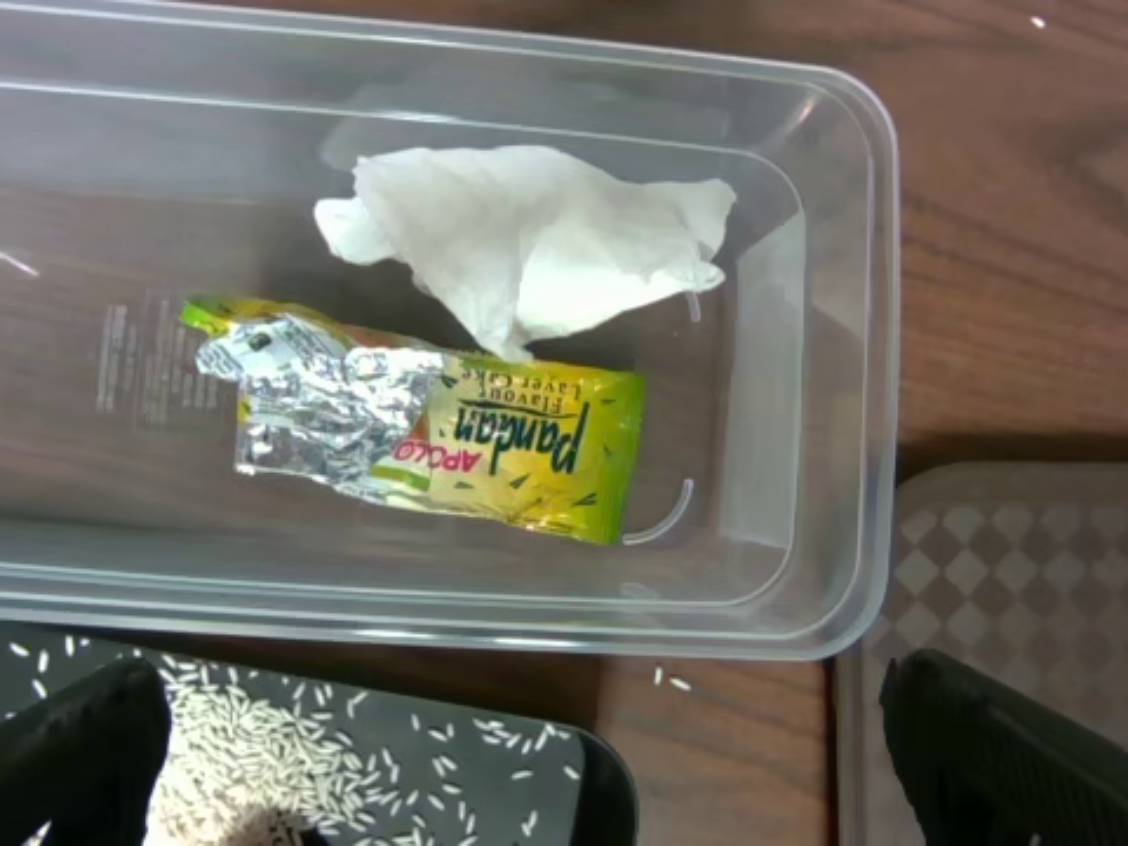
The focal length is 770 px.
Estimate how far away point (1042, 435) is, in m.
0.27
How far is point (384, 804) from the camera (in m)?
0.25
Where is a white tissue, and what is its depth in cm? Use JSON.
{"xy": [546, 245], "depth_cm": 20.7}
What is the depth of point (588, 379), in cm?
24.5
